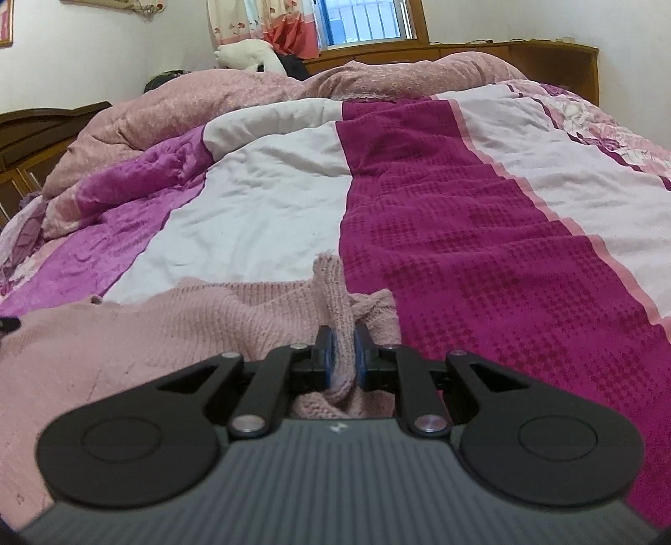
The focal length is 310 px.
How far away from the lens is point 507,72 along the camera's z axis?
685 millimetres

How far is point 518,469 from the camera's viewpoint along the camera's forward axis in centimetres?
3.8

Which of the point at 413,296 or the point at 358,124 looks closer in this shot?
the point at 413,296

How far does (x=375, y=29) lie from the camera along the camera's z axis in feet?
7.180

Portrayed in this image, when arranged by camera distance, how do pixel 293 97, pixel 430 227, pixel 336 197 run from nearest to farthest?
1. pixel 430 227
2. pixel 336 197
3. pixel 293 97

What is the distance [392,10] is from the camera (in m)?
2.021

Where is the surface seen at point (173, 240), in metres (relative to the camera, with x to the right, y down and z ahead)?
(-0.214, -0.025, 0.360)

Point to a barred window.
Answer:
(365,18)

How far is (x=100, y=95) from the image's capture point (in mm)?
1405

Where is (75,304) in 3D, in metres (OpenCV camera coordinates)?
(-0.284, 0.049, 0.242)

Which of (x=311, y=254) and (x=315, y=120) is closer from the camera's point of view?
(x=311, y=254)

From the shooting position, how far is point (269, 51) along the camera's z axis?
1.796 m

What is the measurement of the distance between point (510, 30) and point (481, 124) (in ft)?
8.420

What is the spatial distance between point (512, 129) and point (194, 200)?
515 millimetres

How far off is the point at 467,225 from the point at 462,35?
271.8 centimetres

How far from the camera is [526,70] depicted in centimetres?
150.7

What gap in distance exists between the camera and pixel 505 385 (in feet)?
0.233

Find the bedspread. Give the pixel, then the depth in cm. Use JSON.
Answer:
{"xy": [461, 218], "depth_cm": 24.2}

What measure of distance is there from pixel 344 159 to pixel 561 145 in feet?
1.043
